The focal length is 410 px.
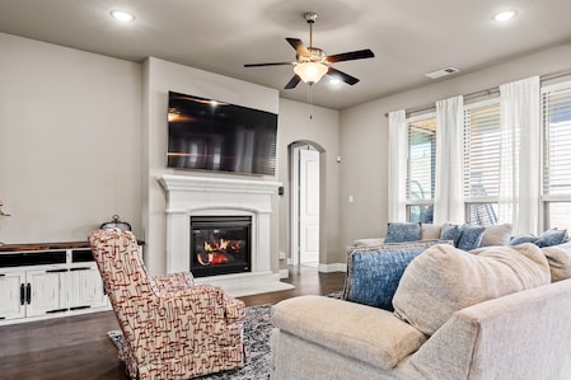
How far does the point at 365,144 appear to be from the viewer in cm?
687

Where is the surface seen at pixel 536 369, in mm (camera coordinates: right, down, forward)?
(914, 653, 1418)

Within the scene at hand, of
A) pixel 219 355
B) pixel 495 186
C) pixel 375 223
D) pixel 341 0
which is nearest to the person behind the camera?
pixel 219 355

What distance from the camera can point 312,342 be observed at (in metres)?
1.67

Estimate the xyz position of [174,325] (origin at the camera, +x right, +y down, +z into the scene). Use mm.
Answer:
(-669, 833, 2548)

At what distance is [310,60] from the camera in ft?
12.0

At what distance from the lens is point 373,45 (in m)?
4.51

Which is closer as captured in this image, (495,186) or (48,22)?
(48,22)

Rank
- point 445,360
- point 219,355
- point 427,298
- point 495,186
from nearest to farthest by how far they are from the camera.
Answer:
point 445,360 < point 427,298 < point 219,355 < point 495,186

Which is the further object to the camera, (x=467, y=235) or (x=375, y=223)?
(x=375, y=223)

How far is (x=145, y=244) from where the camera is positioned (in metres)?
5.01

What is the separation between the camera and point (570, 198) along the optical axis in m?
4.24

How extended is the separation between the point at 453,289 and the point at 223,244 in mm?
4563

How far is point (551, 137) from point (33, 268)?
560 cm

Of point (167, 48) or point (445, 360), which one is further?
point (167, 48)

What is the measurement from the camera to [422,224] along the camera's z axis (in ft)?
17.8

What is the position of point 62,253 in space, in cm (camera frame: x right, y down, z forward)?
(-223, 65, 432)

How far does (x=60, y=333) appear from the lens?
371 cm

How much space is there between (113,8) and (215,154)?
6.84 feet

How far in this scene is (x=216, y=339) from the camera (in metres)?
2.68

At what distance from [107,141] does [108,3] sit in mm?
1740

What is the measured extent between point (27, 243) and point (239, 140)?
269 cm

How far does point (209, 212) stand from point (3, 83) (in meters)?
2.55
